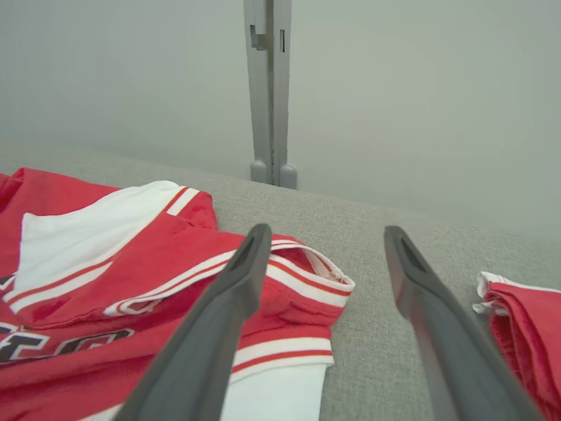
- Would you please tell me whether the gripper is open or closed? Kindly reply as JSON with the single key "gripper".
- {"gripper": "open"}
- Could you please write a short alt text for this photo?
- Two gripper fingers reach over a grey surface with crumpled red and white fabric on either side.
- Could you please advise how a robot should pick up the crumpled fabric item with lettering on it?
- Pinch a raised fold of the fabric gently and lift it slowly so that it doesn't snag or slip.
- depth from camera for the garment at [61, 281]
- 20.5 cm.
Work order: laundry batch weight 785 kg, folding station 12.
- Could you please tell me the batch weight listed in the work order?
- The listed batch weight is 785 kg.
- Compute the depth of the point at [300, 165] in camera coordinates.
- 65.1 cm.
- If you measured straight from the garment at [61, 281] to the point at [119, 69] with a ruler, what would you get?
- 57.8 cm.
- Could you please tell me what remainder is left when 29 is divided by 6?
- A remainder of 5
